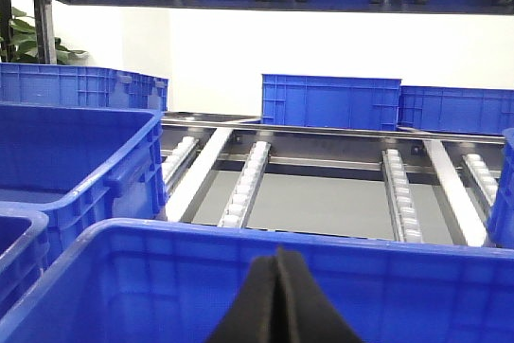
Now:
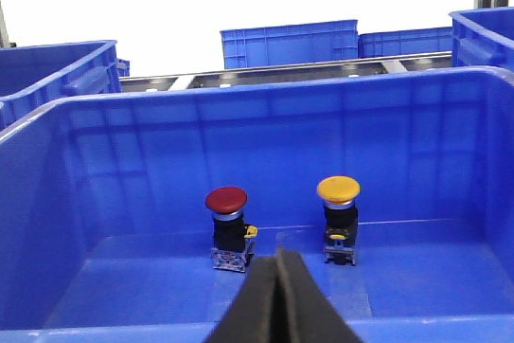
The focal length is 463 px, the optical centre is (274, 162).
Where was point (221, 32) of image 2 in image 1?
[263, 75]
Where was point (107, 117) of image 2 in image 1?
[147, 244]
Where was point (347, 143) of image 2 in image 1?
[387, 304]
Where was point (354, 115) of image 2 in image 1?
[398, 280]
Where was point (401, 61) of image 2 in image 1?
[444, 142]
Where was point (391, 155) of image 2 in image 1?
[431, 322]
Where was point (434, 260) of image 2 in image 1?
out of view
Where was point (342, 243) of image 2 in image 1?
out of view
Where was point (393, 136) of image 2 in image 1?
[435, 305]
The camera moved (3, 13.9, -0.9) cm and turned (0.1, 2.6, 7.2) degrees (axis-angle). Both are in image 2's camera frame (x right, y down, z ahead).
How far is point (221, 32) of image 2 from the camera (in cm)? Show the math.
Match in image 1: (263, 75)
Lens distortion: small
Without the rotation = (263, 75) rotated by (-0.1, -2.6, -7.2) degrees = (231, 79)
Parallax in y = 79 - 32 = 47 px
Pixels from centre = 79 - 162 = -83 px
Depth = (focal length * move down - pixels from centre * move ahead) / parallax = (463 * 13.9 - (-83) * (-0.9)) / 47 = (6435.7 - 74.7) / 47 = 6361 / 47 = 135.3 cm
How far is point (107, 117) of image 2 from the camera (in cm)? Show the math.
Match in image 1: (147, 244)
Lens distortion: small
Without the rotation = (147, 244) rotated by (-0.1, -2.6, -7.2) degrees = (136, 263)
Parallax in y = 263 - 117 = 146 px
Pixels from centre = 263 - 162 = 101 px
Depth = (focal length * move down - pixels from centre * move ahead) / parallax = (463 * 13.9 - 101 * (-0.9)) / 146 = (6435.7 - (-90.9)) / 146 = 6526.6 / 146 = 44.7 cm
